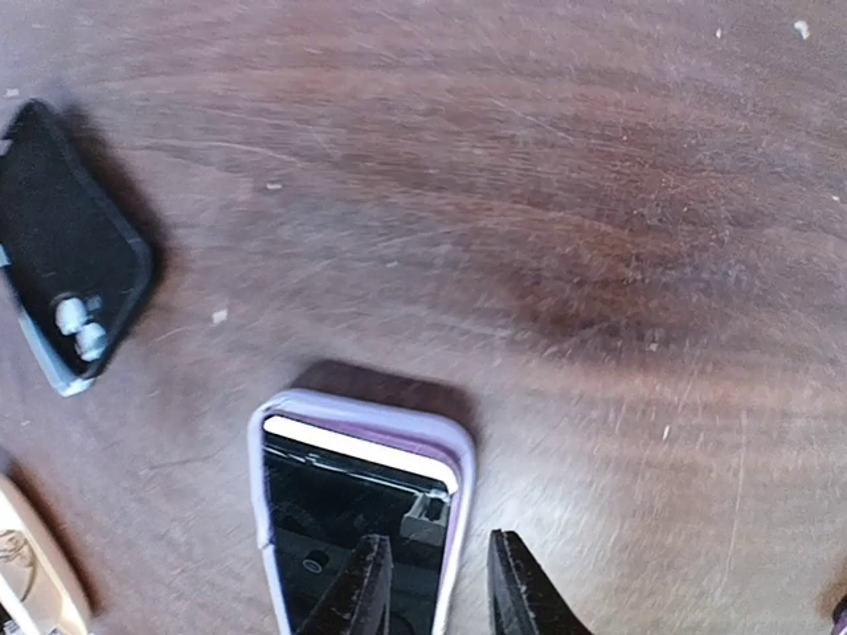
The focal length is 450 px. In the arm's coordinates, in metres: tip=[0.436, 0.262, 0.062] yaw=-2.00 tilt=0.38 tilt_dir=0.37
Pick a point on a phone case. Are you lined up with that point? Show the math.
Phone case: pixel (437, 437)
Spot straight below the gripper: (471, 477)
Error right in the picture ≈ -0.011 m
Error up in the picture ≈ 0.012 m
Picture right, in the arm's axes = (cos(yaw), sin(yaw)) = (cos(-2.00), sin(-2.00)) = (-0.416, -0.909)
Picture up, in the arm's axes = (-sin(yaw), cos(yaw)) = (0.909, -0.416)
Move = error right × picture right + error up × picture up = -0.011 × (-0.416, -0.909) + 0.012 × (0.909, -0.416) = (0.015, 0.005) m
Goal = tip + move = (0.436, 0.262) + (0.015, 0.005) = (0.451, 0.267) m
Distance to move = √(0.015² + 0.005²) = 0.016 m
Lined up (within 0.02 m)? 0.016 < 0.02, so yes
